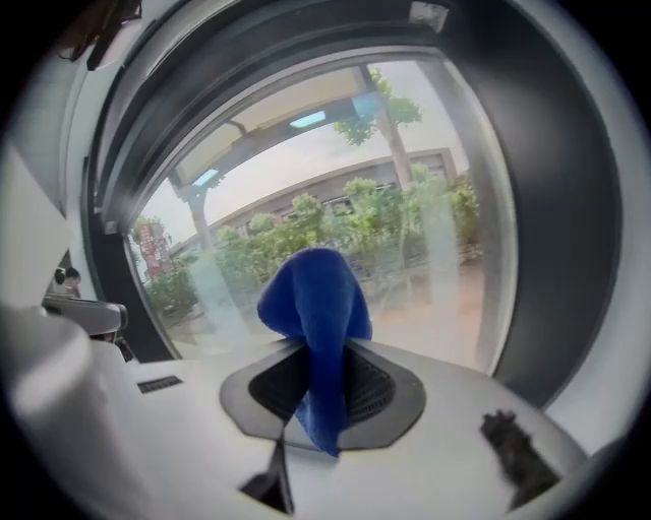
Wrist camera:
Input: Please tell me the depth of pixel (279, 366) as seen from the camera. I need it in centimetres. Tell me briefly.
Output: From where the picture was taken, pixel (279, 366) is about 6.7 cm away.
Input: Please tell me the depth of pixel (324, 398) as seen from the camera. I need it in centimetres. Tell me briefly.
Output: From where the picture was taken, pixel (324, 398) is about 8.3 cm away.
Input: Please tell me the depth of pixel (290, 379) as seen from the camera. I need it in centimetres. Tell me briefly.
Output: From where the picture was taken, pixel (290, 379) is about 7.3 cm away.
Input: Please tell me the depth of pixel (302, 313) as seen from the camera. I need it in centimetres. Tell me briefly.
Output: From where the picture was taken, pixel (302, 313) is about 9.6 cm away.
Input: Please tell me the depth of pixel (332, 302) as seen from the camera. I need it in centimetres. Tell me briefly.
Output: From where the picture was taken, pixel (332, 302) is about 9.5 cm away.
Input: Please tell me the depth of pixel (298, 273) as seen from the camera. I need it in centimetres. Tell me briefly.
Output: From where the picture was taken, pixel (298, 273) is about 10.1 cm away.
